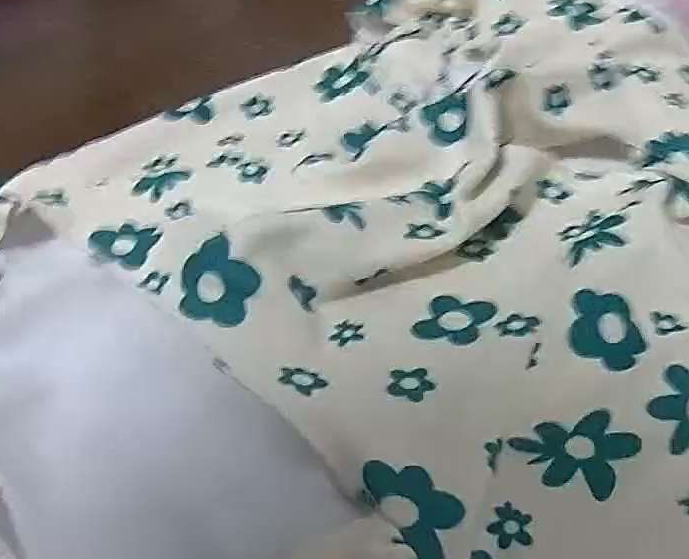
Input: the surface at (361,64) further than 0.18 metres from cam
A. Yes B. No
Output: A.
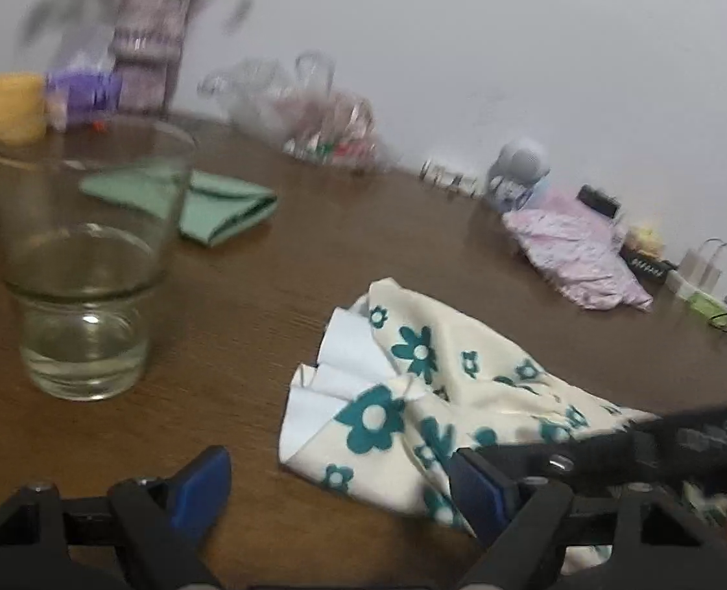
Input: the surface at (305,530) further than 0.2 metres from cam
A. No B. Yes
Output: A.
